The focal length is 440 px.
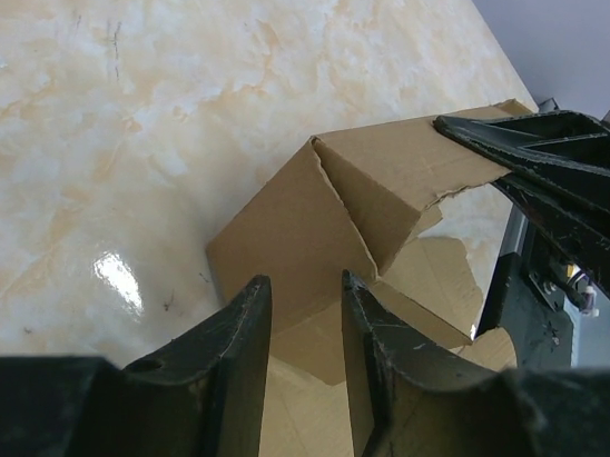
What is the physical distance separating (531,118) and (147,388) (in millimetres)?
230

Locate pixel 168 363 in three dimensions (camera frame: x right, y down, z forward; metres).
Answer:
(-0.024, 0.023, 0.074)

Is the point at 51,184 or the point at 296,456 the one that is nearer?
the point at 51,184

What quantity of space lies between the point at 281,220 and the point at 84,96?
4.49 inches

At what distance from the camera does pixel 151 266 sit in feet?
0.642

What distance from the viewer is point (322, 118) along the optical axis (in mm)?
307

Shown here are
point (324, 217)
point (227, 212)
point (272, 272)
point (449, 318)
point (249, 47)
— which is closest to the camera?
point (324, 217)

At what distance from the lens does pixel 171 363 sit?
7.4 cm

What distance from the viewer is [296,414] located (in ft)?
0.722

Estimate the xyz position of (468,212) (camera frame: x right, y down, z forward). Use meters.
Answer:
(0.151, -0.014, 0.403)

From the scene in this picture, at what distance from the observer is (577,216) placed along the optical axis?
0.188 metres

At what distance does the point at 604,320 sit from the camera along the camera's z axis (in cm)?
52.8

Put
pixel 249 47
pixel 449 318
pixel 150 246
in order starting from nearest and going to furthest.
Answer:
1. pixel 150 246
2. pixel 249 47
3. pixel 449 318

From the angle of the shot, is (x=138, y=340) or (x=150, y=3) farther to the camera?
(x=150, y=3)

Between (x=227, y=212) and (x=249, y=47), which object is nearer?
(x=227, y=212)

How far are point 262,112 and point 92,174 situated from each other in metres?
0.114

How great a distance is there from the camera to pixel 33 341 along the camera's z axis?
15.8 cm

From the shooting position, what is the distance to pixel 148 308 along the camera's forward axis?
189 mm

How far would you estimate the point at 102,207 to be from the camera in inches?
7.46

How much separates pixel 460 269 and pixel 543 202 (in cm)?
17.5

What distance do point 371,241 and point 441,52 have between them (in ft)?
1.336

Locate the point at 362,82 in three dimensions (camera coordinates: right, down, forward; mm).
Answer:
(47, -119, 354)
